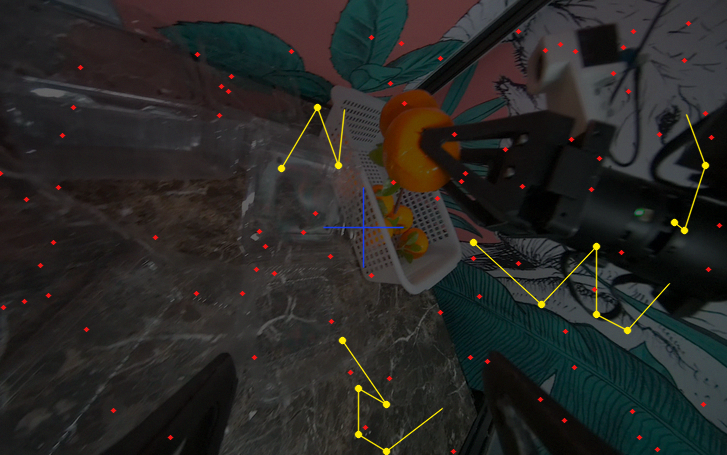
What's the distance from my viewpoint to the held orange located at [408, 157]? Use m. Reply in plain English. It's about 0.186 m away.
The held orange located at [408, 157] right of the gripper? Yes.
